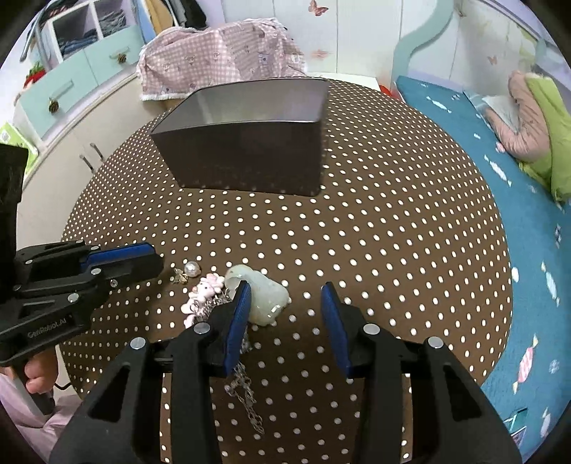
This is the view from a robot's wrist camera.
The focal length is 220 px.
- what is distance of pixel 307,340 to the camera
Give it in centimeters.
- 11.8 cm.
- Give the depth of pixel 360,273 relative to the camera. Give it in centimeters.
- 13.7 cm.
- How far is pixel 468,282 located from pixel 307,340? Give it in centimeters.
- 12.6 cm.
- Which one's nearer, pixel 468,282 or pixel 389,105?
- Pixel 468,282.
